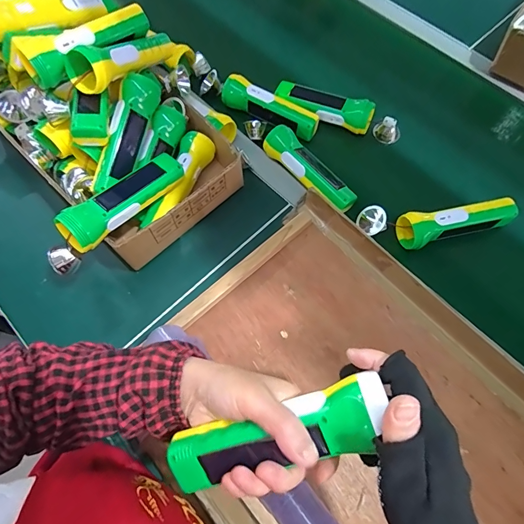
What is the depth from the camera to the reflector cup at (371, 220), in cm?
54.0
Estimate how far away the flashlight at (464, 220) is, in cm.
53.1
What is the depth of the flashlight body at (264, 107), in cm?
61.0
